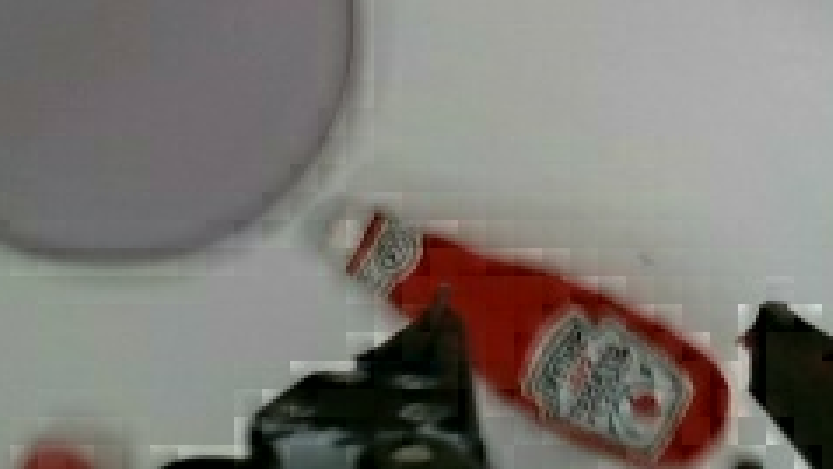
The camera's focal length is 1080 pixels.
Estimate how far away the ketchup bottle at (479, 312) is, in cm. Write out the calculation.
Actual size ≈ 19.8 cm
Endpoints: (332, 239), (717, 432)
Size in the image = √((717 - 332)² + (432 - 239)²) = 431 px
Depth = focal length · actual size / size in the image = 1080 · 19.8 / 431 = 49.6 cm
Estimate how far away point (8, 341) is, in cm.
52.2
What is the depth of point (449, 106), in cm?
51.5
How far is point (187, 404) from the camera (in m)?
0.523
